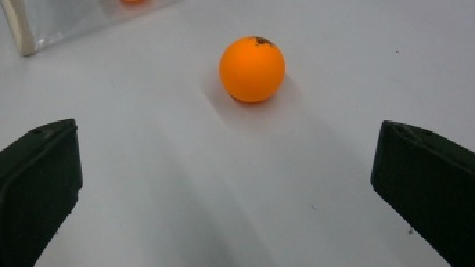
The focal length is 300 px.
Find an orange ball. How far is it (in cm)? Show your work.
Location: (252, 68)
Edge pixels: (237, 98), (266, 40)
Apparent size = sqrt((266 - 237)^2 + (98 - 40)^2) = 65 px
True size: about 3.7 cm
Depth = focal length * true size / apparent size = 300 * 3.7 / 65 = 17.1 cm
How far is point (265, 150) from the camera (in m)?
0.175
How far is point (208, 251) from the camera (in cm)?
14.7
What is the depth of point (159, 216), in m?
0.157
